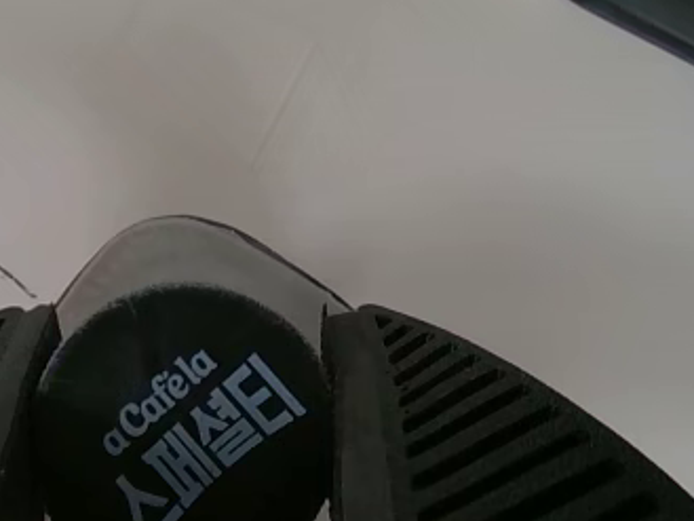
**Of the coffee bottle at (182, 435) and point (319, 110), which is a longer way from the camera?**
Point (319, 110).

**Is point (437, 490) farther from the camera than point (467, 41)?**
No.

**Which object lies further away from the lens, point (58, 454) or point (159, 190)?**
Point (159, 190).

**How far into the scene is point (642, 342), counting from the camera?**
29.1cm.

